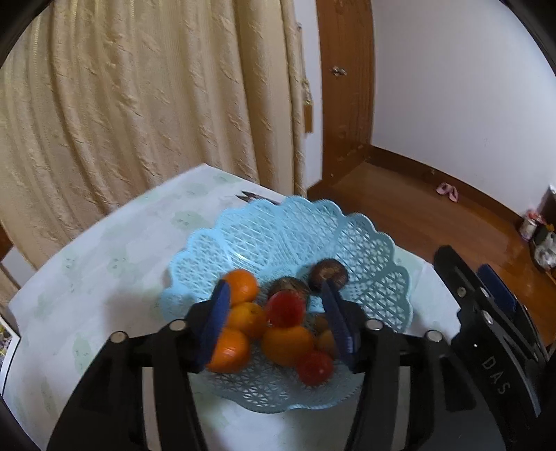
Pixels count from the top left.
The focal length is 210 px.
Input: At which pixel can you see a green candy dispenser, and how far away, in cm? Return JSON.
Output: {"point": null, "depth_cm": null}
Input: At which pixel can you see a red tomato, and how far away, in cm? Return JSON.
Output: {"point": [315, 368], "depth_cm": 12.0}
Input: Find a light blue lattice basket. Give the pixel, then the depth in cm. Return JSON.
Output: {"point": [375, 264], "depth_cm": 19.3}
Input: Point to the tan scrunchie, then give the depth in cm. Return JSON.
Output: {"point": null, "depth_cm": null}
Input: is there a beige curtain here
Return JSON.
Output: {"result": true}
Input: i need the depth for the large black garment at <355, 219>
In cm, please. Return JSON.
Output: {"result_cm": null}
Input: the depth at point <372, 167> (cm)? Return JSON.
Output: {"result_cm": 205.4}
